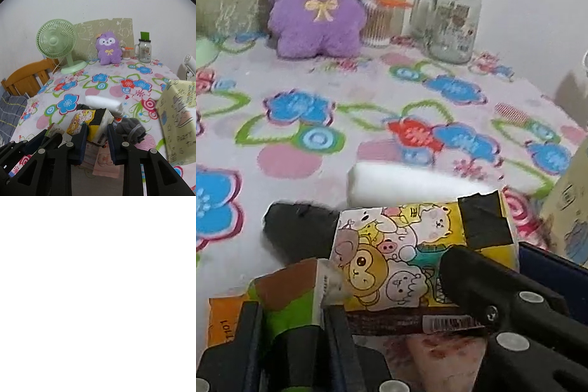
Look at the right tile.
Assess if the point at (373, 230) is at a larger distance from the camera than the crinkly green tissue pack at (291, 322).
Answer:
Yep.
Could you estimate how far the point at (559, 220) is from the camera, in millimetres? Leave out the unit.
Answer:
279
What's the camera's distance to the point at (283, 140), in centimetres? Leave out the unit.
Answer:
33.9
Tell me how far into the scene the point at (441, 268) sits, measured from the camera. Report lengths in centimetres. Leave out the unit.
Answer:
14.0
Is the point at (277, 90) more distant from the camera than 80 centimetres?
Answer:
Nope.
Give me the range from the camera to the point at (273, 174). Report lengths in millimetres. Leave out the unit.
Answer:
299
